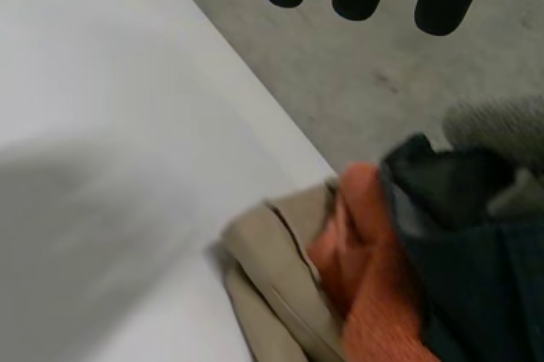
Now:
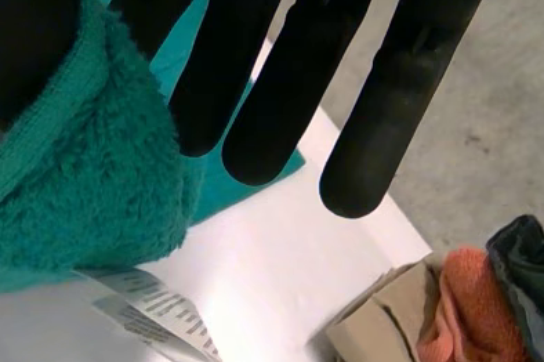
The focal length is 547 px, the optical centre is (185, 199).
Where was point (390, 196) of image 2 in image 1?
[308, 140]
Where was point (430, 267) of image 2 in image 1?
[329, 185]
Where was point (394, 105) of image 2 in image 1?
moved
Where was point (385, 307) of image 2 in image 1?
[274, 209]
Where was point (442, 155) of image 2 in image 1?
[354, 97]
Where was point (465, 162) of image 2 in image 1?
[376, 102]
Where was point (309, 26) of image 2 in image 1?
moved
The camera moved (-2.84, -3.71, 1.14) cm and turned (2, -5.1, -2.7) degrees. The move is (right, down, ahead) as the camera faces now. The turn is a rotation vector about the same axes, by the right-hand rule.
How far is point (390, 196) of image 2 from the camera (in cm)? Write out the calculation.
In image 1: (308, 140)
Lens distortion: small
Without the rotation = (308, 140) rotated by (-2, 5.1, 2.7) degrees = (362, 165)
Shift in y = 165 - 196 = -31 px
Pixels from centre = 165 - 199 = -34 px
Depth = (focal length · move down - pixels from centre · move ahead) / shift = (547 · (-3.71) - (-34) · 1.14) / (-31) = (-2029.37 - (-38.76)) / (-31) = -1990.61 / (-31) = 64.2 cm
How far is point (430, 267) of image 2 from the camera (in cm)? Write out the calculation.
In image 1: (329, 185)
Lens distortion: small
Without the rotation = (329, 185) rotated by (-2, 5.1, 2.7) degrees = (382, 212)
Shift in y = 212 - 267 = -55 px
Pixels from centre = 212 - 199 = 13 px
Depth = (focal length · move down - pixels from centre · move ahead) / shift = (547 · (-3.71) - 13 · 1.14) / (-55) = (-2029.37 - 14.82) / (-55) = -2044.19 / (-55) = 37.2 cm
